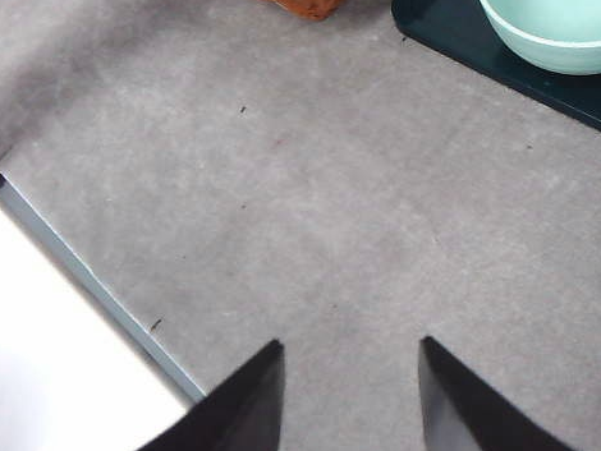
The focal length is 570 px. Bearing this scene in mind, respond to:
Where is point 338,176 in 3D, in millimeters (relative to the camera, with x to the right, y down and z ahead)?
(24, -31, 360)

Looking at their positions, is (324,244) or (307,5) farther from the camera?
(307,5)

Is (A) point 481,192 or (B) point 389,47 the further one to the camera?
(B) point 389,47

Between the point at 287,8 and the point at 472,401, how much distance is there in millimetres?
371

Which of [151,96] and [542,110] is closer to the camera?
[542,110]

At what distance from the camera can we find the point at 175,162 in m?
0.416

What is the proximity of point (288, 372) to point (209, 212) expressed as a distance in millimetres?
123

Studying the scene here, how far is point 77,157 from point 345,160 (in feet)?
0.714

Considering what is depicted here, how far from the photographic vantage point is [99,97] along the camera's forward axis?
472 mm

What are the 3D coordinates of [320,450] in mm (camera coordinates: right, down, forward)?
(11, 117, 302)

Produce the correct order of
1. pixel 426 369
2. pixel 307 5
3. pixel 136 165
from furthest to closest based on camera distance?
pixel 136 165, pixel 307 5, pixel 426 369

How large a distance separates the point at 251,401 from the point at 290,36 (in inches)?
14.42

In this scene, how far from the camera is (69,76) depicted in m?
0.495

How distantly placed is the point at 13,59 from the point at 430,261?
16.66 inches

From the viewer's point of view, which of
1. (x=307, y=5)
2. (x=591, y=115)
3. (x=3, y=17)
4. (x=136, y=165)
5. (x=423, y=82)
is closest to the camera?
(x=591, y=115)

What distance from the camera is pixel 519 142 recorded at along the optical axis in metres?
0.324

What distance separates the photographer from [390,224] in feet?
1.096

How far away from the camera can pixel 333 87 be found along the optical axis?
389mm

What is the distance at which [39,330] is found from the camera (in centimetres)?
40.3

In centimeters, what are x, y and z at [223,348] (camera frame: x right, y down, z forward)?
(-4.5, 7.2, 34.6)

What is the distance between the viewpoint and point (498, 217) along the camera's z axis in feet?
1.021

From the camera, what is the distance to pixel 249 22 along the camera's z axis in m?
0.442

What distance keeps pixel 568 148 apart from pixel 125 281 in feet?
0.942
